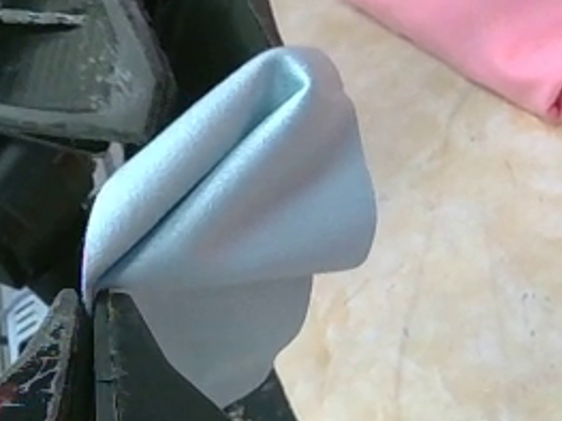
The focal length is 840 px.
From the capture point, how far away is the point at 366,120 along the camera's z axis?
0.560 metres

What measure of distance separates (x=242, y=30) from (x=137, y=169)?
0.072m

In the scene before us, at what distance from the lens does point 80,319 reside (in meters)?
0.125

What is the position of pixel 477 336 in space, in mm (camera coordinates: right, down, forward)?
(92, 60, 428)

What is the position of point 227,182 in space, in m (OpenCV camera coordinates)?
(-0.010, -0.005, 0.147)

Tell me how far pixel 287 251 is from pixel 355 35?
0.482 meters

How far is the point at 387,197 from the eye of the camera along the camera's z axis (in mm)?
511

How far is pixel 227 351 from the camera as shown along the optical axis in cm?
17.9

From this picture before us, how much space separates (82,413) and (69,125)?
3.36 inches

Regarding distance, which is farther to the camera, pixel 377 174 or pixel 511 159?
pixel 377 174

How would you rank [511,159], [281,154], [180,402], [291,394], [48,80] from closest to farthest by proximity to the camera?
[180,402] < [281,154] < [48,80] < [291,394] < [511,159]

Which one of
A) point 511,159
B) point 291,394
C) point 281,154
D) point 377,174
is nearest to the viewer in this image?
point 281,154

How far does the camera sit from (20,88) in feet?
0.603

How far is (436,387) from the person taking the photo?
0.419 m

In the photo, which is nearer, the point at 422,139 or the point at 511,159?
the point at 511,159

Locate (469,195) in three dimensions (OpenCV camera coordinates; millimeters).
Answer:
(100, -8, 485)

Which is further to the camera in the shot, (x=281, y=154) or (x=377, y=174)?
(x=377, y=174)

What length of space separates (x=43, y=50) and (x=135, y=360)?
0.319 feet

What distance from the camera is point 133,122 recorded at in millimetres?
153

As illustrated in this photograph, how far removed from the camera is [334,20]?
64.8cm

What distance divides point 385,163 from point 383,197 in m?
0.027

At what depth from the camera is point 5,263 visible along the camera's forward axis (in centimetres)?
45.5

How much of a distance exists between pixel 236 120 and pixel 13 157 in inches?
13.21
